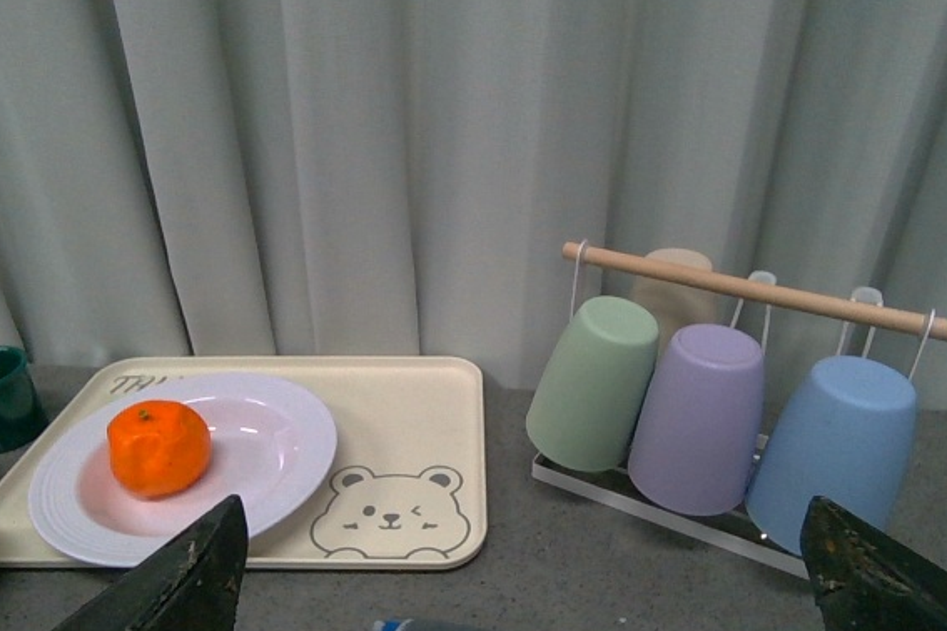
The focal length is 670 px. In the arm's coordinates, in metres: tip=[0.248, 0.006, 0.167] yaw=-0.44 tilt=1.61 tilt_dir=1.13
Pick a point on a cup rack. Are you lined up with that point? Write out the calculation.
Cup rack: at (688, 272)
Spot straight below the gripper: below the picture
Offset right in the picture ≈ 0.154 m
Offset up in the picture ≈ 0.377 m
Picture right, in the arm's axes = (cos(yaw), sin(yaw)) = (cos(-0.44), sin(-0.44)) = (0.905, -0.426)
Picture up, in the arm's axes = (-sin(yaw), cos(yaw)) = (0.426, 0.905)
Move = offset right × picture right + offset up × picture up = 0.154 × (0.905, -0.426) + 0.377 × (0.426, 0.905) = (0.300, 0.276) m
Goal = tip + move = (0.248, 0.006) + (0.300, 0.276) = (0.548, 0.282) m
Distance to move = √(0.300² + 0.276²) = 0.408 m
Lined up (within 0.02 m)? 0.408 ≥ 0.02, so no
